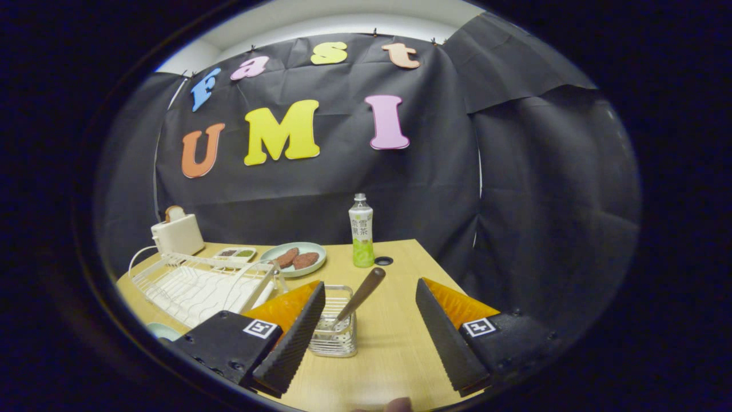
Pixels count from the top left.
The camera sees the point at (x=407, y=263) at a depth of 0.473 meters.
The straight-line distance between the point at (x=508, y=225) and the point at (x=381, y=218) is 0.554 meters.
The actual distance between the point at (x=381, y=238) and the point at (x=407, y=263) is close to 0.314 meters.
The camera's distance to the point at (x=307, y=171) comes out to 0.695 meters.
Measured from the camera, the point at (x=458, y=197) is 0.777 meters away.
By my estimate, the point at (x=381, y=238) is 0.780 meters from the camera.
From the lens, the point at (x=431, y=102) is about 0.694 meters away.
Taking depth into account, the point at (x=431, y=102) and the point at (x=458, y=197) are 0.534 meters apart.
